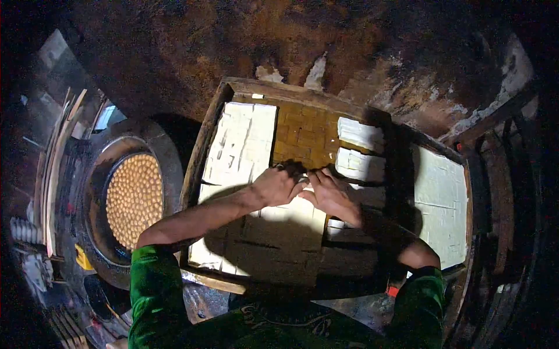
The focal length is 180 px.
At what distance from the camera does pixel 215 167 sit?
0.463 m

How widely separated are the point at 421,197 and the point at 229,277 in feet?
2.278

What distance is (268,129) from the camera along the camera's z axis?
499 mm

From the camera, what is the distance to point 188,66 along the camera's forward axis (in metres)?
0.757

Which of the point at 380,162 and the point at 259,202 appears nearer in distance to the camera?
the point at 259,202

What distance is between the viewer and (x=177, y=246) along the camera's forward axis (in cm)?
25.1

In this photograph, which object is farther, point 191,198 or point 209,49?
point 209,49

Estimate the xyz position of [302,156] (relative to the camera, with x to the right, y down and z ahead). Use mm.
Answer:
(63, -58, 516)

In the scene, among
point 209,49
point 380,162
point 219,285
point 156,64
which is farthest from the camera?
point 156,64

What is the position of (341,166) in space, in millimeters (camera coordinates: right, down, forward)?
(169, -29, 476)

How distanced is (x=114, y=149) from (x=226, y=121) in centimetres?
131.2

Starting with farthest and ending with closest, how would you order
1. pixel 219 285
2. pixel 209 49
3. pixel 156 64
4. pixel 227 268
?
pixel 156 64, pixel 209 49, pixel 227 268, pixel 219 285

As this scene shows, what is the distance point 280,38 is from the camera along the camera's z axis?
61.1 cm

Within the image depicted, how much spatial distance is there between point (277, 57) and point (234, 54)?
0.208 metres

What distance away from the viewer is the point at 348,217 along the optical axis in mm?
379

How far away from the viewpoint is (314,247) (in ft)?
1.418

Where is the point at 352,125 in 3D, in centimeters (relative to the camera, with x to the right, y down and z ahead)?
(22.9, -16.5, 52.0)

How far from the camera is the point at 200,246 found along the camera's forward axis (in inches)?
15.93

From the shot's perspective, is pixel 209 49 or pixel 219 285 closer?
pixel 219 285

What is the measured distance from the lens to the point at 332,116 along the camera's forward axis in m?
0.575

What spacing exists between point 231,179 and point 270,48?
627 mm

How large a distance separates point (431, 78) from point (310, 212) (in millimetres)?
974

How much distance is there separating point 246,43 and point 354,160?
69.2 centimetres
